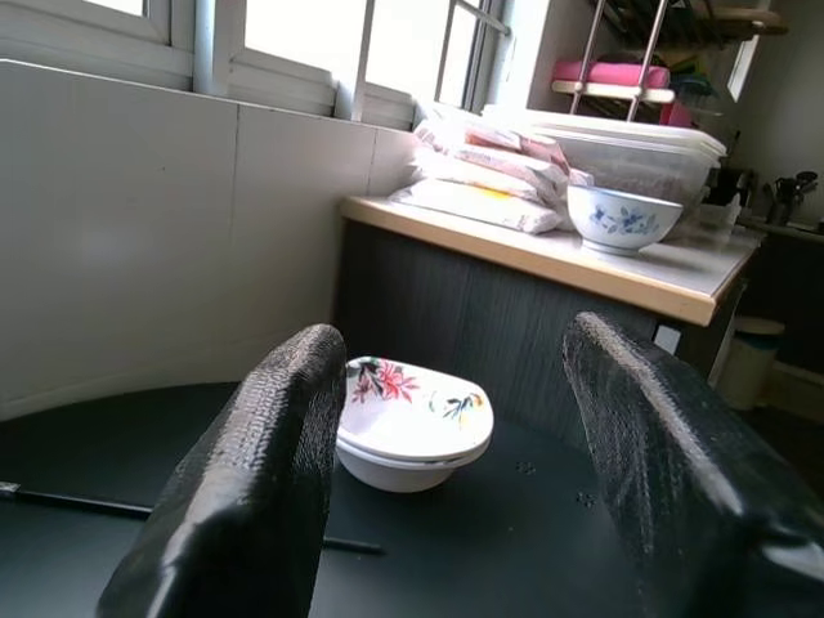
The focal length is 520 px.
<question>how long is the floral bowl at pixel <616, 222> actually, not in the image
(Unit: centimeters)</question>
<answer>About 9.8cm, I think.</answer>
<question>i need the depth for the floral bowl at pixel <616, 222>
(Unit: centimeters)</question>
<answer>Depth: 52.0cm.</answer>
